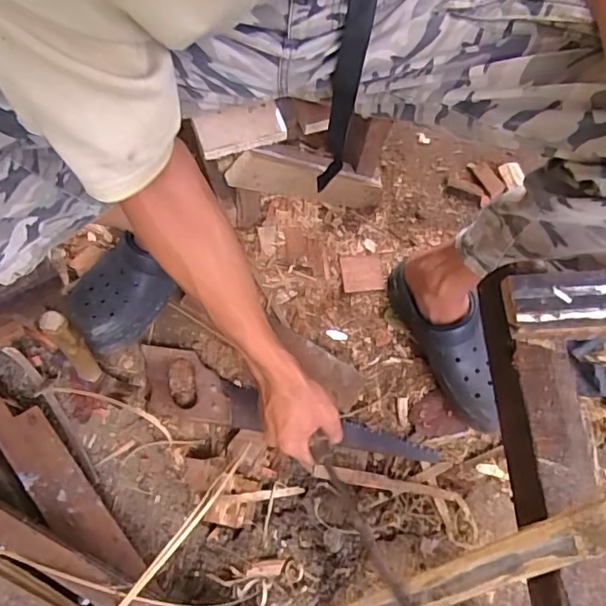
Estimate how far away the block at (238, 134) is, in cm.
62.6
